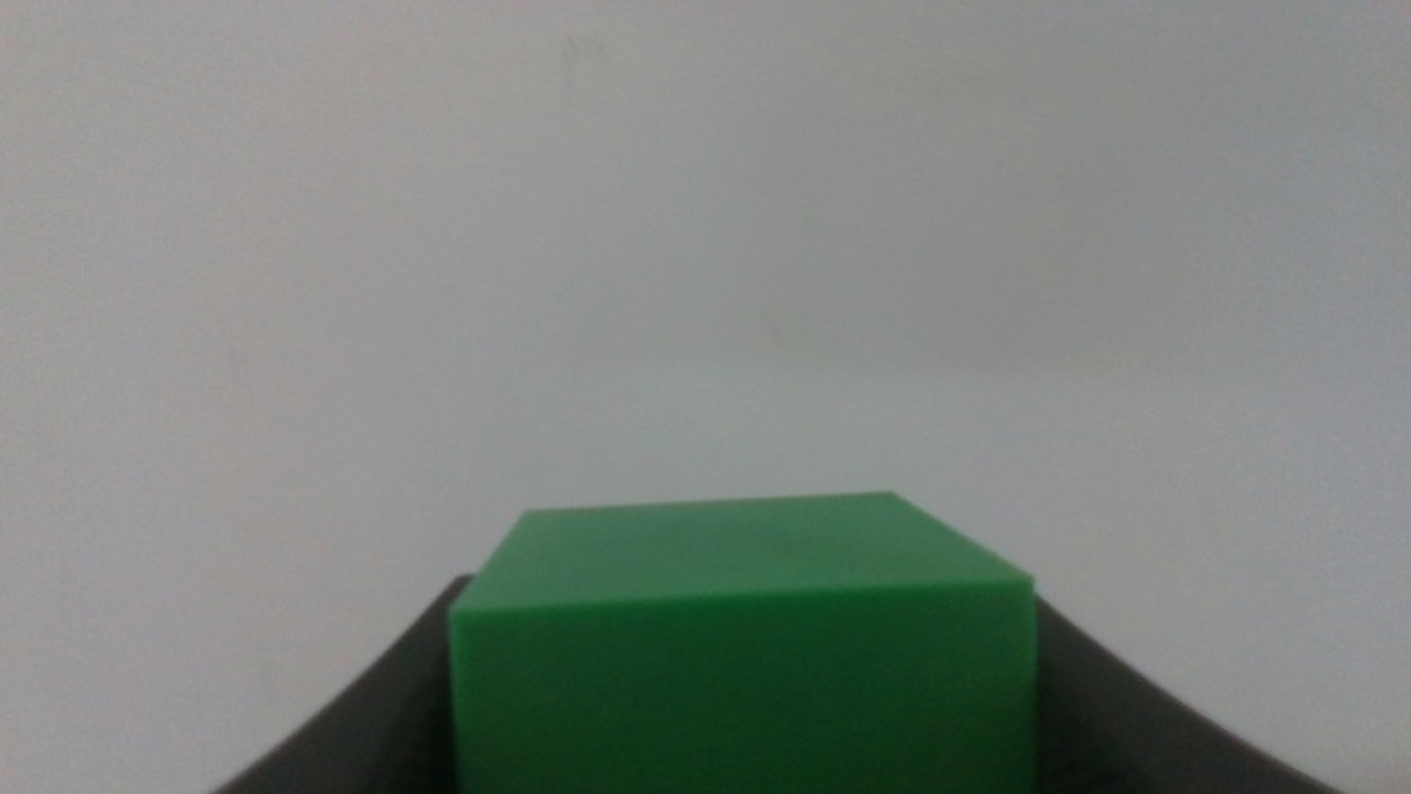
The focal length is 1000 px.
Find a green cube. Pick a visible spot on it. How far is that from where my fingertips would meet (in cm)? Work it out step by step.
Where the fingertips would meet: at (747, 642), depth ~ 11.9 cm
Green cube: at (772, 647), depth ~ 9.3 cm
Ahead = object depth - fingertip depth = 9.3 - 11.9 = -2.6 cm
Right of the fingertips ~ 0.1 cm
Down from the fingertips ~ -0.6 cm
Distance = sqrt(ahead**2 + right**2 + down**2) = sqrt((-2.6)**2 + 0.1**2 + (-0.6)**2) = 2.7 cm
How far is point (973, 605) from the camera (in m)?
0.10
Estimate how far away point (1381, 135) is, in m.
0.24
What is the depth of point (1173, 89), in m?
0.23
